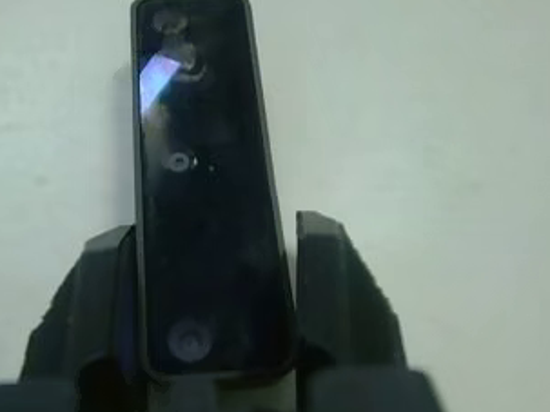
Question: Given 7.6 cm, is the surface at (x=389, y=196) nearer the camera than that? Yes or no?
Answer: no

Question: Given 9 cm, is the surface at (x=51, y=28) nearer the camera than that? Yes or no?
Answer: no

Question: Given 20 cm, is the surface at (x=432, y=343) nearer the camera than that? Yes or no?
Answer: yes

